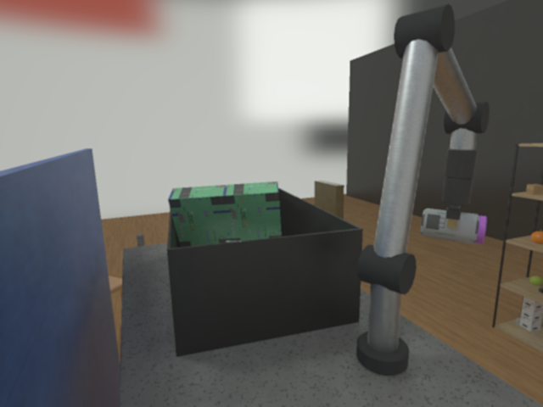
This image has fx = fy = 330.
Going straight from the box at 226,213 to pixel 184,225 covers 11.8 cm.
Going straight from the jar at 463,231 to pixel 243,300 covers 55.5 cm.
Going straight from pixel 299,229 to pixel 274,344 covers 45.6 cm.
Going straight from pixel 344,301 to pixel 375,378 covers 17.6 cm.
Pixel 375,378 is at a depth of 57.4 cm.
